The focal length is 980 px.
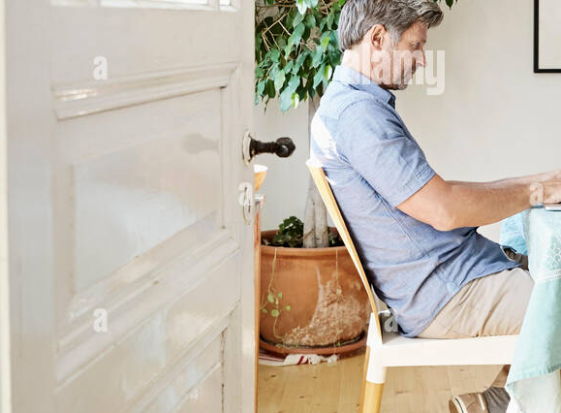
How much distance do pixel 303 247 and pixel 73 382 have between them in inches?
115

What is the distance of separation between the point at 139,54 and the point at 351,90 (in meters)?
1.42

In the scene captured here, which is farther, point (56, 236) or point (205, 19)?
point (205, 19)

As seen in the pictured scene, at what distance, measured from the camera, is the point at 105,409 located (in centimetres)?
99

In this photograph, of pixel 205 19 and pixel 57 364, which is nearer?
pixel 57 364

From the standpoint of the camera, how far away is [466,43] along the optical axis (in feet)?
13.3

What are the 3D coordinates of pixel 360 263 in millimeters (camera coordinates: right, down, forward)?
(201, 141, 2452)

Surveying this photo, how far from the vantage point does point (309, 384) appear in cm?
353

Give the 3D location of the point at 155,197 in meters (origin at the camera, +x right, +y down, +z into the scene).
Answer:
(-0.14, -0.01, 1.11)

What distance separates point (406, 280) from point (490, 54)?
194 centimetres

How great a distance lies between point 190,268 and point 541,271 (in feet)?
3.66

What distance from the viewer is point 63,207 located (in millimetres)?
891

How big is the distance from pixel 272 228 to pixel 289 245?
49 cm

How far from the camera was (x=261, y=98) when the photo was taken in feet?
12.7

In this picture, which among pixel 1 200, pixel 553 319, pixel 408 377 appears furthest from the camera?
pixel 408 377

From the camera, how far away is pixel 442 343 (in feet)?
7.78

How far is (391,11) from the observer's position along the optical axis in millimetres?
2437

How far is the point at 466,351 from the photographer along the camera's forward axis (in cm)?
236

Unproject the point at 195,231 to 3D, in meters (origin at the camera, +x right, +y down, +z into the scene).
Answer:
(-0.11, 0.03, 1.26)

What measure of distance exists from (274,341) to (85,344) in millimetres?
2895

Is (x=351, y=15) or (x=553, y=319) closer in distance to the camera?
(x=553, y=319)

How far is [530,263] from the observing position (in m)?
2.41

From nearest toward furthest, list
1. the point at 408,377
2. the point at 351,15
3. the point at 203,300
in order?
the point at 203,300
the point at 351,15
the point at 408,377
